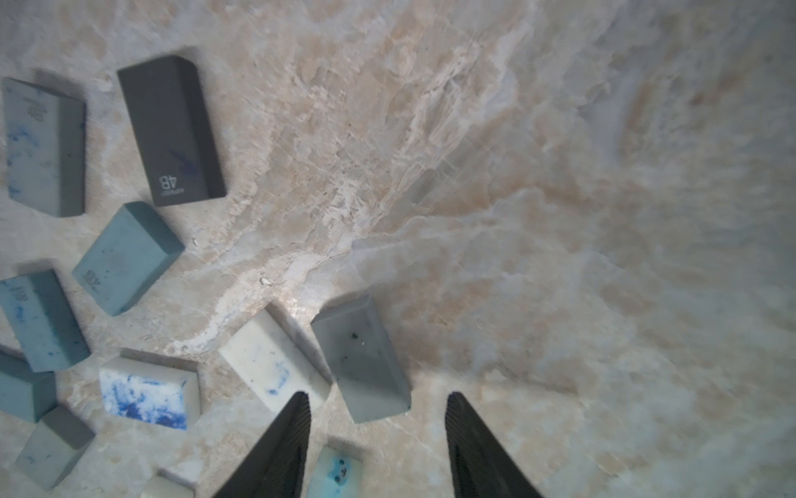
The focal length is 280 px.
Input: What three-part shift, in the hand's frame, reaches the grey eraser at <349, 330>? Measure in cm. Round it. Say it as you would aloud.
Output: One centimetre left, two centimetres up, two centimetres forward.
Input: how do i move the hand so it points straight at the light blue rectangular eraser at <137, 247>, left/right and up/down
Measure in cm. Round it. Say it as you would aloud.
Output: Ten centimetres left, four centimetres up.
Input: Give the sideways, vertical and forward/back distances from the fingertips to the plain pale eraser at <261, 353>. Measure in cm. Round it. Say it as you would aloud.
Output: Five centimetres left, zero centimetres up, two centimetres forward.
Input: What's the approach distance from the fingertips to the light blue rectangular eraser at <137, 247>? Measure in cm. Round it. Say it as you would aloud.
Output: Four centimetres.
